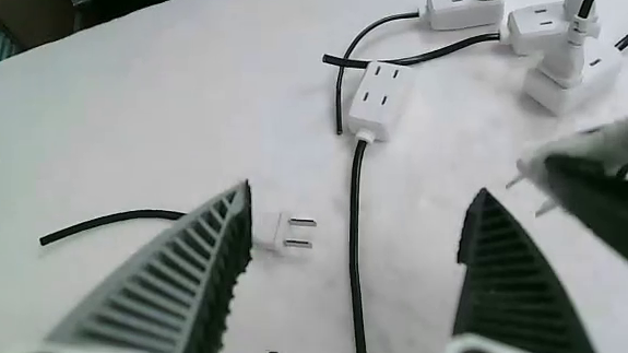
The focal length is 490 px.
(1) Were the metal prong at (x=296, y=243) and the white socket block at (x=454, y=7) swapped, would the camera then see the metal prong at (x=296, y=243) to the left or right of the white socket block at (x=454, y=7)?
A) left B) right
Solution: B
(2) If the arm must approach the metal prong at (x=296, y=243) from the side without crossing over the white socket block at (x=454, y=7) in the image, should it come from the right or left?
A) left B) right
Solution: A
